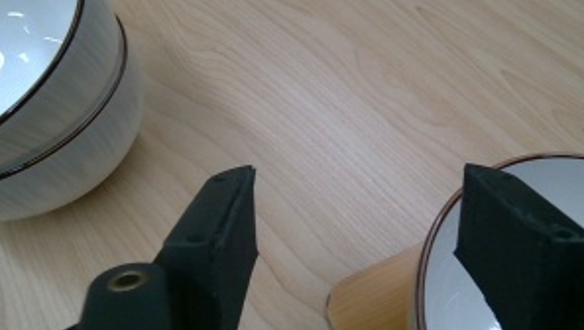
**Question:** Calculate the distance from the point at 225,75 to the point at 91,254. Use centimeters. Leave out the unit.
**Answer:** 12.5

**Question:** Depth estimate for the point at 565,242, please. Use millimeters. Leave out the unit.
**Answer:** 66

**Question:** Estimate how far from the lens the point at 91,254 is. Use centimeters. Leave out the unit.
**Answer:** 20.9

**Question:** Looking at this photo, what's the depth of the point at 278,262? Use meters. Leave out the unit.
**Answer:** 0.203

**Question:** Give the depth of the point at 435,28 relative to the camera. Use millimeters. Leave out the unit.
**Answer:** 281

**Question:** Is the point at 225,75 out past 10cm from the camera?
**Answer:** Yes.

